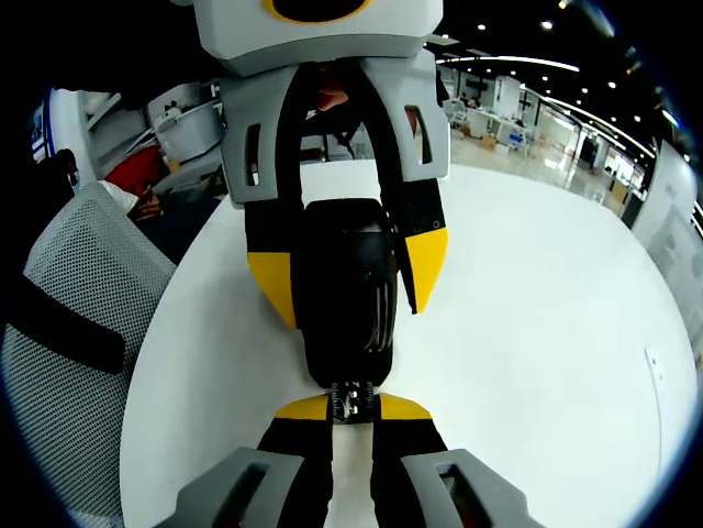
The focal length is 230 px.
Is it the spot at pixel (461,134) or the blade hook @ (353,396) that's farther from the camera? spot at pixel (461,134)
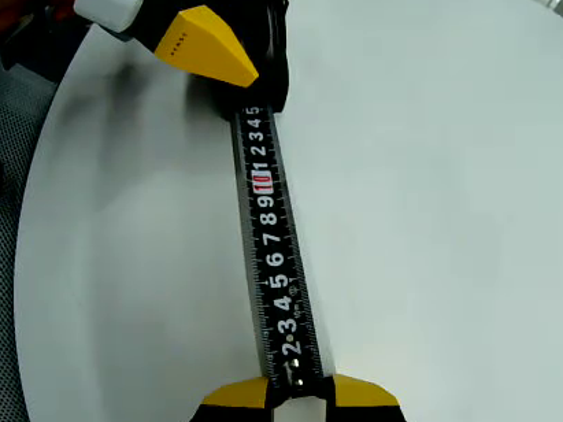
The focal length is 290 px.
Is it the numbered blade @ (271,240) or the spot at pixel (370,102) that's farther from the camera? spot at pixel (370,102)
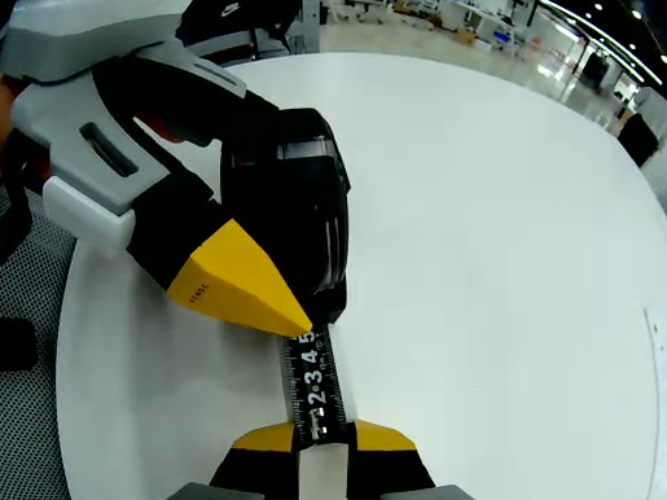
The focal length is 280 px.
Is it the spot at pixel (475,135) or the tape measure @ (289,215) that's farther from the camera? spot at pixel (475,135)
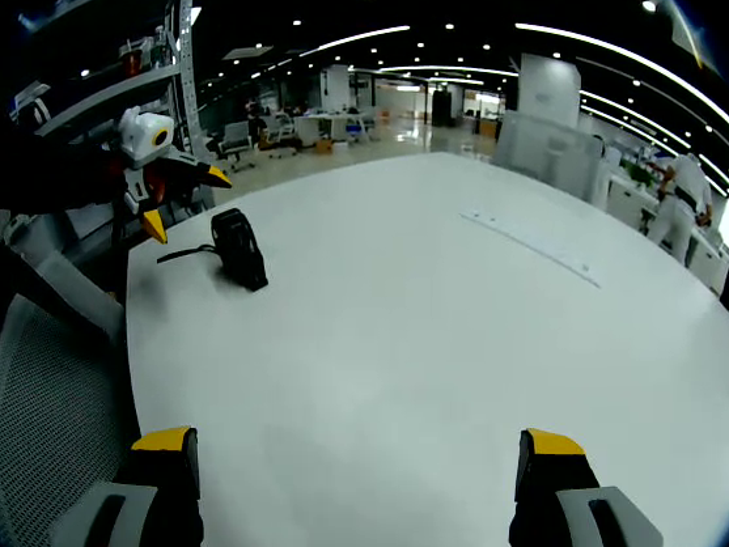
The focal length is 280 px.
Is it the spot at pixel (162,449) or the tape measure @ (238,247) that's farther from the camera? tape measure @ (238,247)
